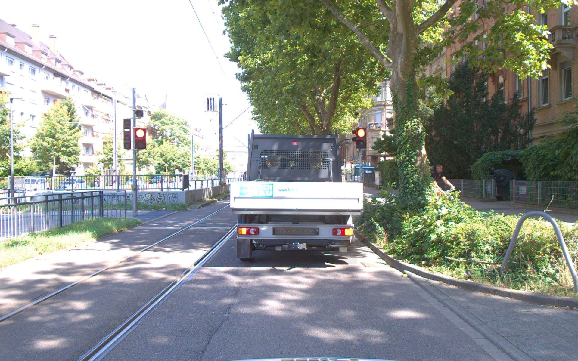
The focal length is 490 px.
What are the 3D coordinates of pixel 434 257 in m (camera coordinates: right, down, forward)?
(2.24, 1.20, 7.71)

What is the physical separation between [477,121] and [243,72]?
14500 mm

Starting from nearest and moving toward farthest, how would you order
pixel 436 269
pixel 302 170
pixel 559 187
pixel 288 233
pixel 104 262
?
pixel 436 269 → pixel 288 233 → pixel 104 262 → pixel 302 170 → pixel 559 187

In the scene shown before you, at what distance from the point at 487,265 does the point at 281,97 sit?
2446 centimetres

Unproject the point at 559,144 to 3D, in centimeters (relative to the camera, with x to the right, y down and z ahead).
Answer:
(890, -105, 1629)

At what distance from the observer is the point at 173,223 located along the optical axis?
15798mm

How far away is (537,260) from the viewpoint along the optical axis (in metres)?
6.48

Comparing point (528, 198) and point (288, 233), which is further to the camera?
point (528, 198)

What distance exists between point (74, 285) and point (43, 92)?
214ft

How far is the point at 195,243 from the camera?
1076cm

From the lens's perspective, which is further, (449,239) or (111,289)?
(449,239)

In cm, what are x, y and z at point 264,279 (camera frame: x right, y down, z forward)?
(-45, 148, 742)

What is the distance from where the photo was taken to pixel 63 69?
72.1 metres

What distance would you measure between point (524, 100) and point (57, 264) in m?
29.7

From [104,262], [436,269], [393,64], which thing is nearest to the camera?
[436,269]

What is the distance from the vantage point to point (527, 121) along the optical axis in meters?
27.1

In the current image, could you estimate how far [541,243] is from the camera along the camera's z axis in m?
6.48

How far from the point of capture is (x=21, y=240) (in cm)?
1008

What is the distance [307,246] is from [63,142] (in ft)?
144

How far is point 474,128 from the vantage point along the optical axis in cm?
2637

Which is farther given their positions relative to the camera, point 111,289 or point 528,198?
point 528,198

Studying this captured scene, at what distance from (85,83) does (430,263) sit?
79.0 metres

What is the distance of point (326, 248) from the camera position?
8.84m
